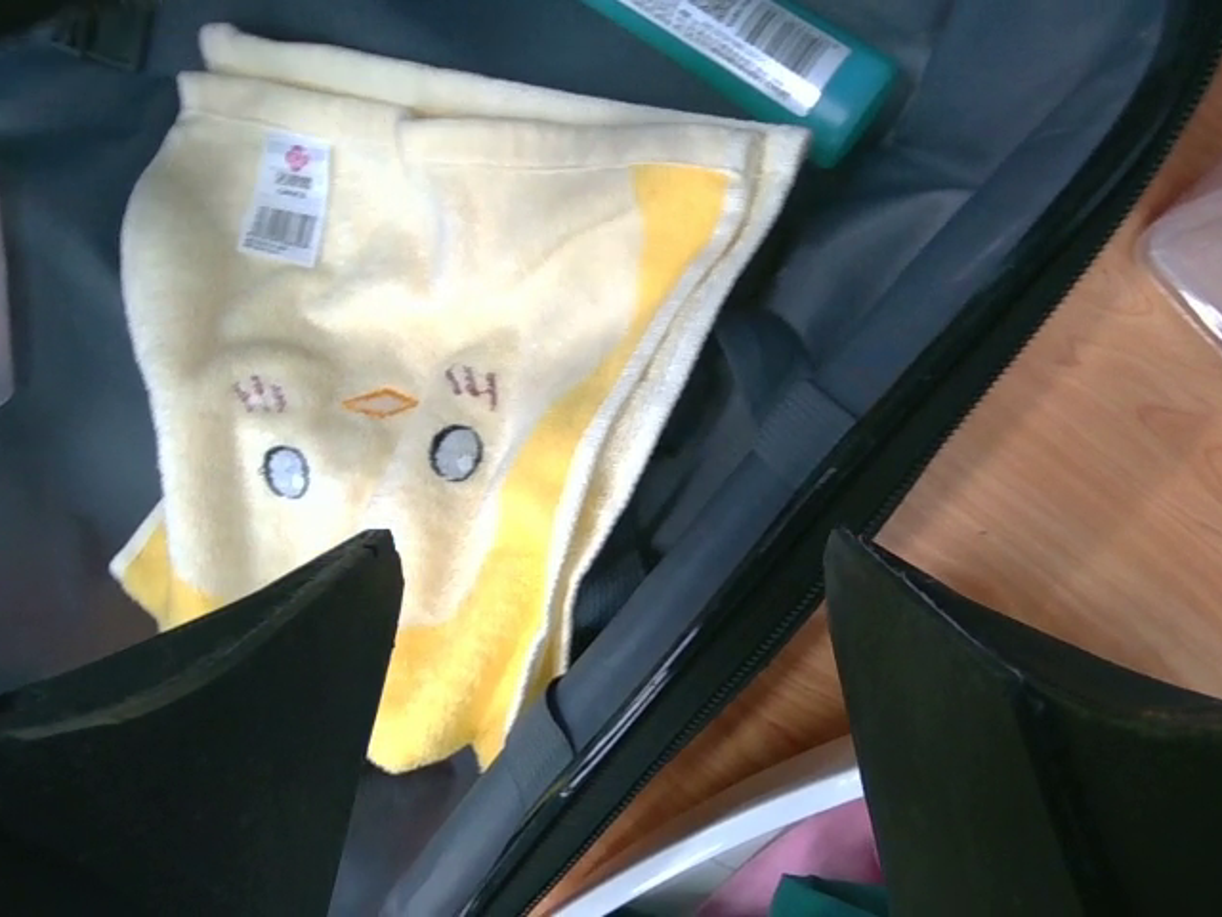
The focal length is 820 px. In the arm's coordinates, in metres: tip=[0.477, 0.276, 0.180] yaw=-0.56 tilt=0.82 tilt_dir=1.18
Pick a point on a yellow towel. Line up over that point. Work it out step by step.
Yellow towel: pixel (438, 249)
Where the gripper would land: (646, 497)
Gap right in the image ≈ -0.081 m
Gap up in the image ≈ 0.080 m
Image right, in the arm's axes = (cos(yaw), sin(yaw)) = (cos(-0.56), sin(-0.56)) = (0.847, -0.531)
Image up, in the arm's axes = (-sin(yaw), cos(yaw)) = (0.531, 0.847)
Move = gap right × image right + gap up × image up = -0.081 × (0.847, -0.531) + 0.080 × (0.531, 0.847) = (-0.026, 0.111) m
New position = tip + move = (0.477, 0.276) + (-0.026, 0.111) = (0.451, 0.387) m
Length of the move = √((-0.026)² + 0.111²) = 0.114 m
Lined up already (within 0.02 m)? 0.114 ≥ 0.02, so no
